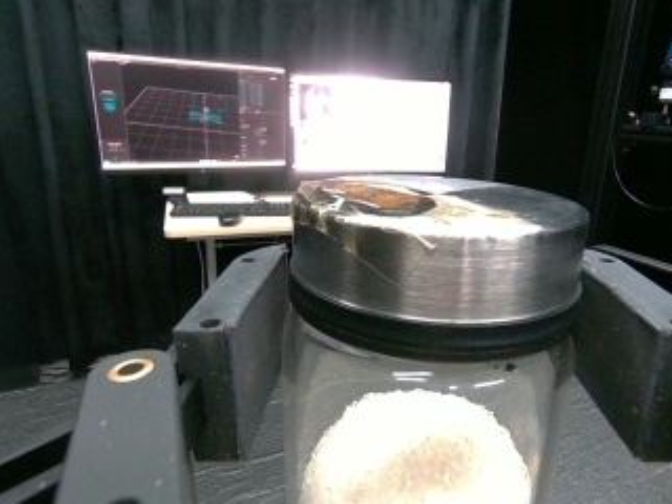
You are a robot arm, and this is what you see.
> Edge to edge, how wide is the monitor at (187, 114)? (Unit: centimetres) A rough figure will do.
40
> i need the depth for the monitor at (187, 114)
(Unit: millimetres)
1708
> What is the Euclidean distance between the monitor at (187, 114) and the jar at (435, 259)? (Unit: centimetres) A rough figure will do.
186
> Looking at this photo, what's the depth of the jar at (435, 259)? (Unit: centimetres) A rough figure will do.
7
